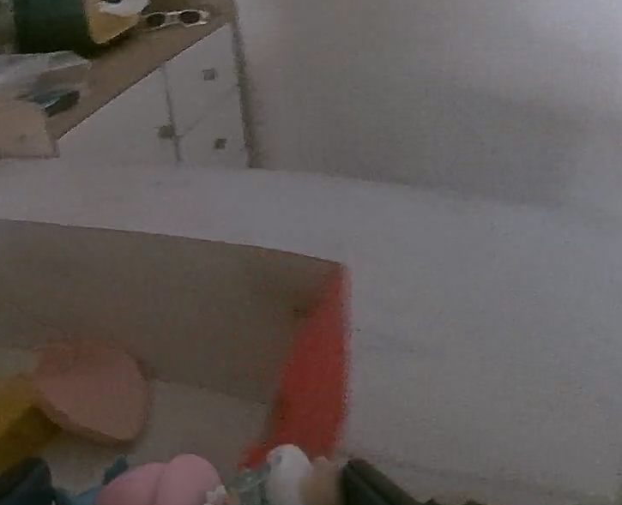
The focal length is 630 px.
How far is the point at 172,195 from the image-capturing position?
58.3 centimetres

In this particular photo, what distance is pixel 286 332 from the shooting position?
1.068 feet

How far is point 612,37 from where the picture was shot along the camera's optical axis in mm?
990

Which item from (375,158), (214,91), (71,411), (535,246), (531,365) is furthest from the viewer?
(375,158)

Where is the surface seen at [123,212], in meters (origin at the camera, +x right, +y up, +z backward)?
(-0.169, 0.039, -0.564)

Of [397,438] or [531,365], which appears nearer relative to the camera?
[397,438]

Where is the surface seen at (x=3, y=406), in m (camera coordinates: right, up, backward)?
(-0.171, -0.085, -0.318)

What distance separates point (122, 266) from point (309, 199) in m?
0.250

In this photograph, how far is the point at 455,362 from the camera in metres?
0.389

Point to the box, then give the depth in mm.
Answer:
[311, 337], 255 mm

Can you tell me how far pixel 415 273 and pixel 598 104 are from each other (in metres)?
0.806

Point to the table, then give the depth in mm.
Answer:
(555, 354), 390 mm

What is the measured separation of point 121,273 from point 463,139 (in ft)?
3.130

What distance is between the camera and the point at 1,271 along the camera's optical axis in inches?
14.63

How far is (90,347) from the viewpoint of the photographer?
35.1 centimetres

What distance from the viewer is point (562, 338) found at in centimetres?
40.3

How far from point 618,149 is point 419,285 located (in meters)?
0.844

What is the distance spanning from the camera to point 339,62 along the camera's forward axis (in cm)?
116.8

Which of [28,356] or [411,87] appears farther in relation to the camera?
[411,87]
